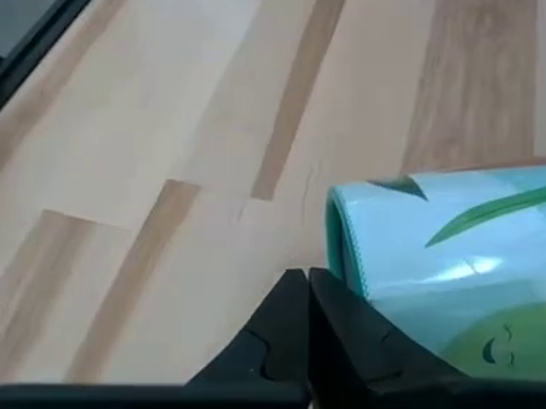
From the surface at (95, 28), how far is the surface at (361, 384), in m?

about 0.251 m

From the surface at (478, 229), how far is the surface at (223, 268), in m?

about 0.092 m

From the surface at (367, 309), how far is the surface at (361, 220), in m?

about 0.021 m

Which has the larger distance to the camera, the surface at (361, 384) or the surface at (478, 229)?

the surface at (478, 229)

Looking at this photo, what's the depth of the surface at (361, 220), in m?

about 0.097 m

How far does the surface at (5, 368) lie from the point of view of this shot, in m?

about 0.151 m

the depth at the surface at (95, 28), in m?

about 0.255 m

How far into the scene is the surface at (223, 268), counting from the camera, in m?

about 0.164 m

